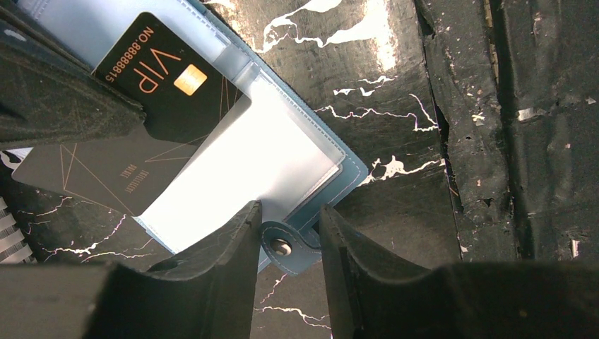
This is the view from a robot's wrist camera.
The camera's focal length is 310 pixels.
the black VIP card at column 152, row 67 est. width: 31 millimetres
the black VIP card at column 152, row 67 camera distance: 114 millimetres
